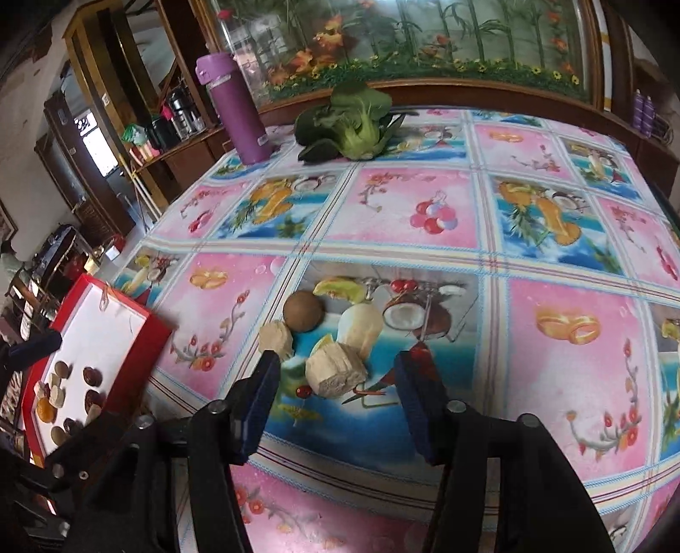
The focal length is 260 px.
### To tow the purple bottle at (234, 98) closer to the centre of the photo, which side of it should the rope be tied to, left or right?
right

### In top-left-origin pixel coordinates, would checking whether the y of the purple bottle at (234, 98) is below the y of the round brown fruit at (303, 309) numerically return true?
yes

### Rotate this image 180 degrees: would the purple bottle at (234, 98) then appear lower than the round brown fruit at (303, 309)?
yes

